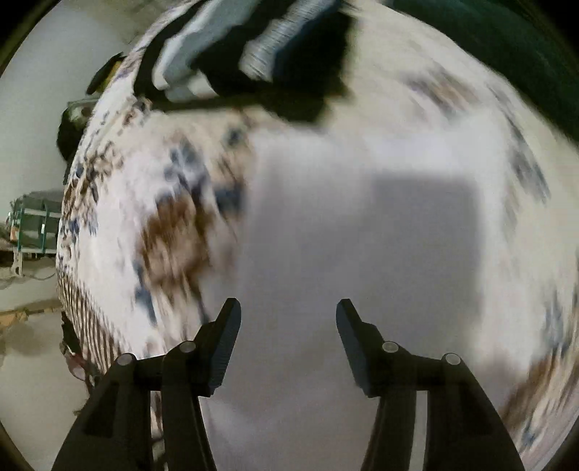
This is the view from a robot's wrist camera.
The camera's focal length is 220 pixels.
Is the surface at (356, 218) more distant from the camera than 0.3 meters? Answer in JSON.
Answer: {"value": false}
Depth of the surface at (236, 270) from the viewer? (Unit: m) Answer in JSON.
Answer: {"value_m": 0.253}
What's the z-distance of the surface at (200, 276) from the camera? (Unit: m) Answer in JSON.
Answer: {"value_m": 0.265}
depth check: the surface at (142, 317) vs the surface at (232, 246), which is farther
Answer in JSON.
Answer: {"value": "surface at (142, 317)"}
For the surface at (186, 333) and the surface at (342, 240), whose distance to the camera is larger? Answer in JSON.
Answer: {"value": "surface at (186, 333)"}
